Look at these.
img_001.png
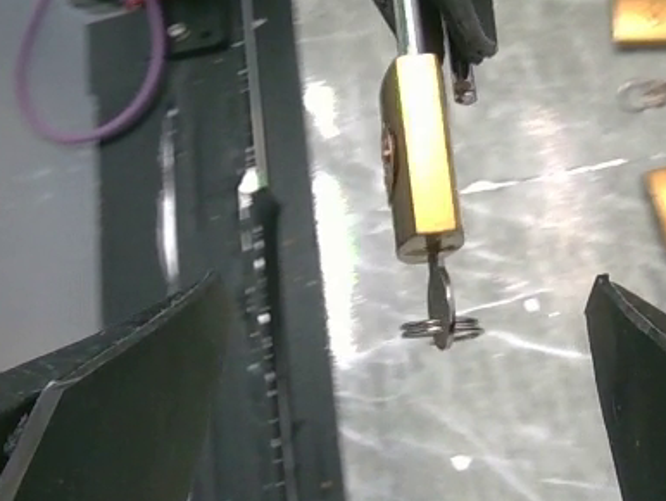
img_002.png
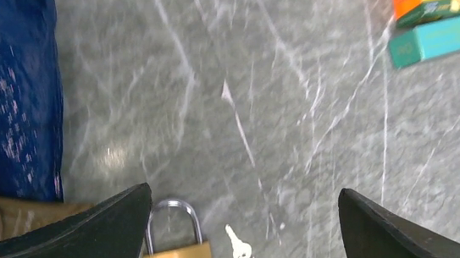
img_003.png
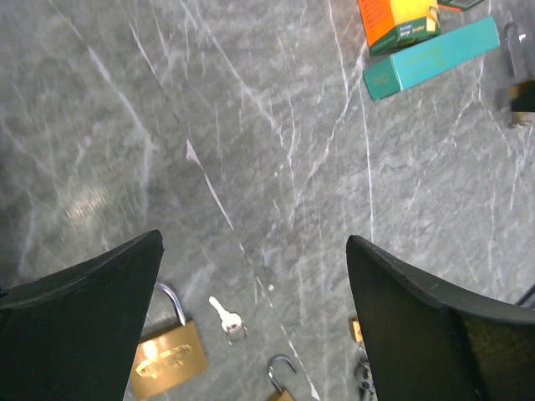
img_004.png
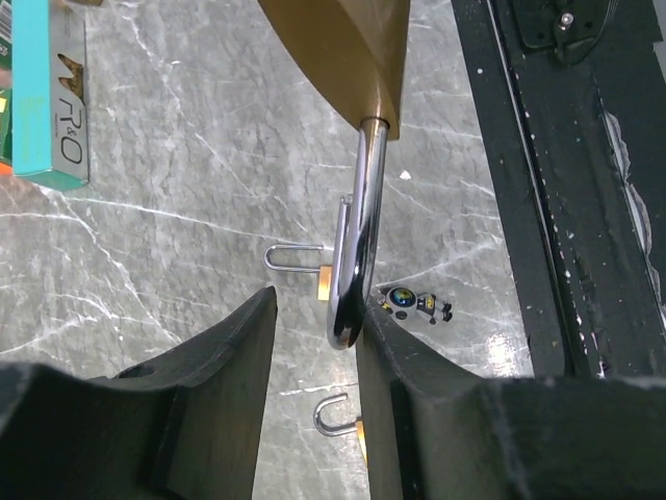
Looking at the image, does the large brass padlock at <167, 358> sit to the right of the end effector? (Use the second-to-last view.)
No.
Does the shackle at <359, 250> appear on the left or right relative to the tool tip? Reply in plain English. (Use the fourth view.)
Right.
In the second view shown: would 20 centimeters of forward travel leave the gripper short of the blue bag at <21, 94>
No.
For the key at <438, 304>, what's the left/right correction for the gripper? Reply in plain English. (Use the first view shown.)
0.7 centimeters right, approximately.
